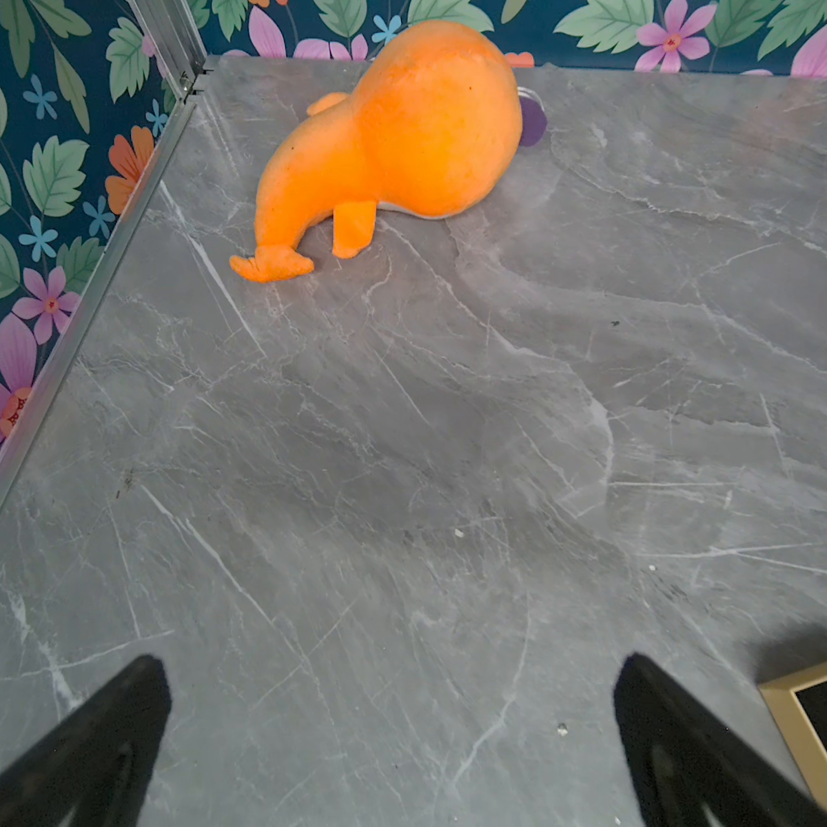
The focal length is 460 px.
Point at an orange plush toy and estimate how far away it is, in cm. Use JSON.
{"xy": [409, 145], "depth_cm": 29.8}
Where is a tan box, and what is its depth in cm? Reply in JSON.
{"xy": [823, 779], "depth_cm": 21.1}
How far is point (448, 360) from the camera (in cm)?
31.8
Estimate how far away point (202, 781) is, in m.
0.240
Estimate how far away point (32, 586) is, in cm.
28.6
